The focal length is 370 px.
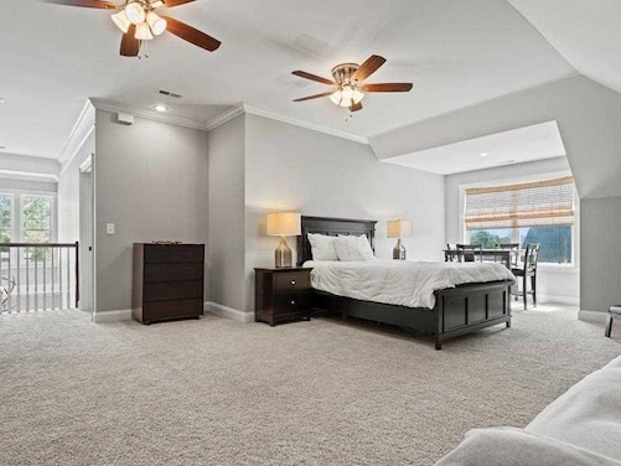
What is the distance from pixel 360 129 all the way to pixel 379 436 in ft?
15.9

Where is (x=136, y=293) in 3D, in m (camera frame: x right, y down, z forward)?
(-2.18, 0.76, 4.51)

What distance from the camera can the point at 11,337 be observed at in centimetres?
359

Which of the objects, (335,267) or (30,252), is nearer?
(335,267)

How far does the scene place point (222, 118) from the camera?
5.05 metres

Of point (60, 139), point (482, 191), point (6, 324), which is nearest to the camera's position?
point (6, 324)

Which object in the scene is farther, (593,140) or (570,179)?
(570,179)

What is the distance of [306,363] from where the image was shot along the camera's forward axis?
2.95m

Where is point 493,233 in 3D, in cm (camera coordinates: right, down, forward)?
(359, 3, 759)

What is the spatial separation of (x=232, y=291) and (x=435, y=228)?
4.81 m

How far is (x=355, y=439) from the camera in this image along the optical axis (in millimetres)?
1803

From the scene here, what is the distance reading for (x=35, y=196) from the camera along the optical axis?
7914mm

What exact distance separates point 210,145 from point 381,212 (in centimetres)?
311

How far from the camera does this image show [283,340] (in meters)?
3.68

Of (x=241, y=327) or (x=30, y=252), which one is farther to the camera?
(x=30, y=252)

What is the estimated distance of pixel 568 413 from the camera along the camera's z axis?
1.01 meters

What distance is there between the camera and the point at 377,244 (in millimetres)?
6508

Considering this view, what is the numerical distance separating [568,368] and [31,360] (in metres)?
4.26

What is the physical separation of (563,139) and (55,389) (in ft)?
18.7

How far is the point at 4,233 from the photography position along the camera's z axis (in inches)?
298

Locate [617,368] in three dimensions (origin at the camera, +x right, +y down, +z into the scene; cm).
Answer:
(107, 48, 136)

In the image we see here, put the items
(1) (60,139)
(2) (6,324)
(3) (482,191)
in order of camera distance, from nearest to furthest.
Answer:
(2) (6,324) < (1) (60,139) < (3) (482,191)

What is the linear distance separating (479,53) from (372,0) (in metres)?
1.38
